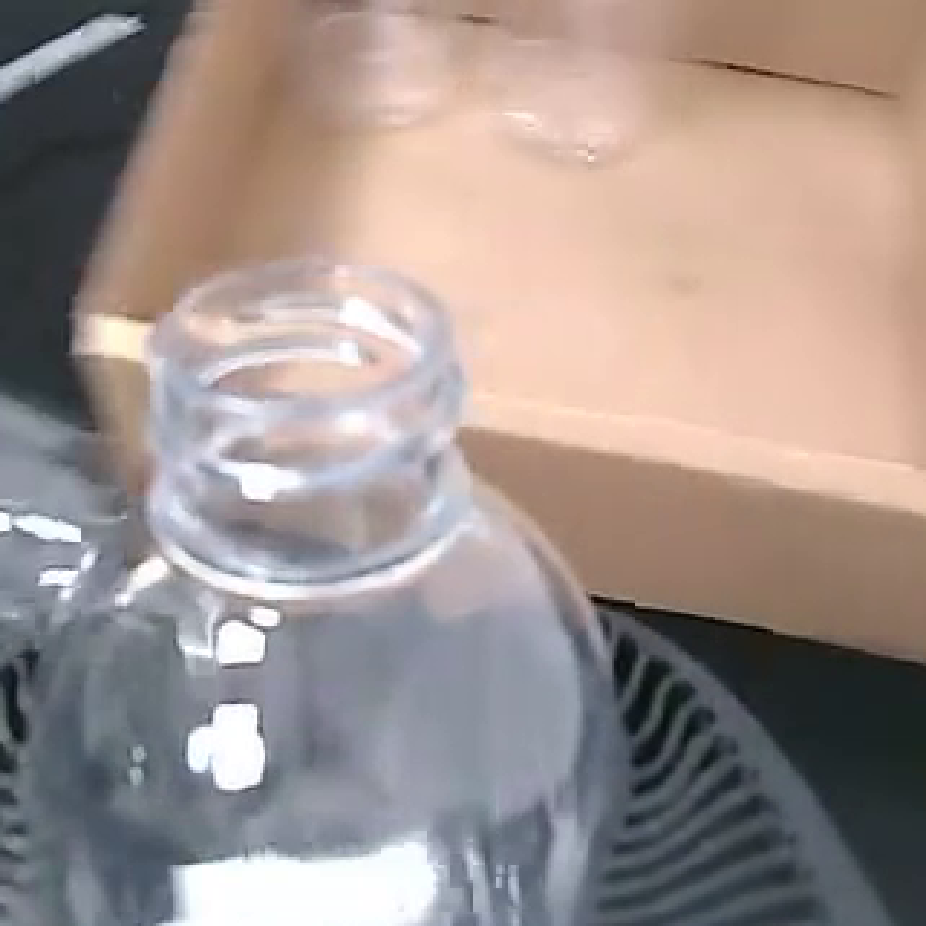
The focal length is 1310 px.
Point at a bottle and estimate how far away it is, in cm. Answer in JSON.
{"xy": [330, 757], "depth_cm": 9.3}
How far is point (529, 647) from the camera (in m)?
0.101
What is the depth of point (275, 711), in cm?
9.3
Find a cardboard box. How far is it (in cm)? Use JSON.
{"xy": [765, 347], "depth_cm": 26.2}
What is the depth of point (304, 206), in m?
0.279
